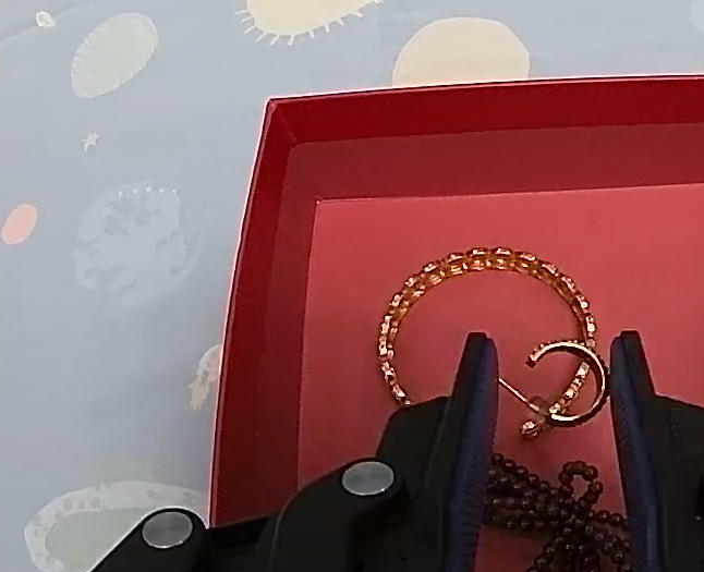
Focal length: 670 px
Which one is more distant from the lens: the pale blue spotted cloth at pixel (5,231) or the point at (346,279)? Answer: pale blue spotted cloth at pixel (5,231)
Which one is more distant from the lens: the point at (578,182) or the point at (507,44)? Answer: point at (507,44)
Which one is more distant from the lens: the point at (348,19) or the point at (195,520)? Answer: point at (348,19)
